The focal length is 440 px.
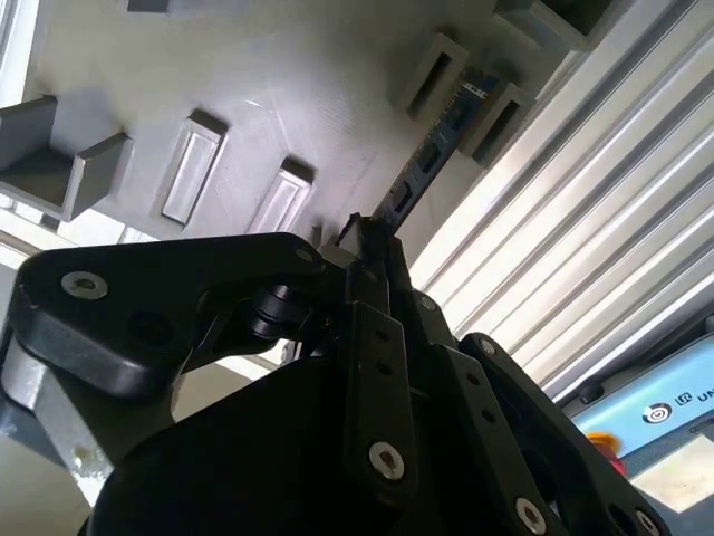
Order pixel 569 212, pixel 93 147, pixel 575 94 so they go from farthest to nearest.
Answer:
1. pixel 569 212
2. pixel 575 94
3. pixel 93 147

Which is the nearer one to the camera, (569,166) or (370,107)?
(370,107)

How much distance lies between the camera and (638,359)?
0.297 metres

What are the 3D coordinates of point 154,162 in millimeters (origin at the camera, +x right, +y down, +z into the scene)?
(-99, -52, 216)

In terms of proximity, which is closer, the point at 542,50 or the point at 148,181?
the point at 542,50

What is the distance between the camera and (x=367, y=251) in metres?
0.138

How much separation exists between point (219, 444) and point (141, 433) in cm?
1.2

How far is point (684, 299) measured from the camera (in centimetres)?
27.3

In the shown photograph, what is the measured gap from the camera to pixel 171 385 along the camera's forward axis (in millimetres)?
70

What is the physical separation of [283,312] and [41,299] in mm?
50

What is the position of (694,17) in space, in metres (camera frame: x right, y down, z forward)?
(0.151, -0.111, 0.196)

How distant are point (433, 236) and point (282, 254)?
150 mm

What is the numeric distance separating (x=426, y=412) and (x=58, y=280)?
69 mm

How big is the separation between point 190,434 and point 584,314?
0.898 feet

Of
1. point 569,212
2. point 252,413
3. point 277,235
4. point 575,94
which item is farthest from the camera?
point 569,212

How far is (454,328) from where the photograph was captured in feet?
0.925

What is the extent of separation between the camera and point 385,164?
219mm

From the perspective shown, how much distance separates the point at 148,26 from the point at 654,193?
0.264 m

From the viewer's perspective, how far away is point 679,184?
23.5cm

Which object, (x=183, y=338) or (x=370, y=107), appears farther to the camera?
(x=370, y=107)

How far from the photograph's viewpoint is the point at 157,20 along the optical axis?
187 millimetres

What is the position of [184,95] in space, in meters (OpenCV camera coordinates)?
(-0.079, -0.079, 0.201)

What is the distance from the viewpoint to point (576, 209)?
0.242 metres
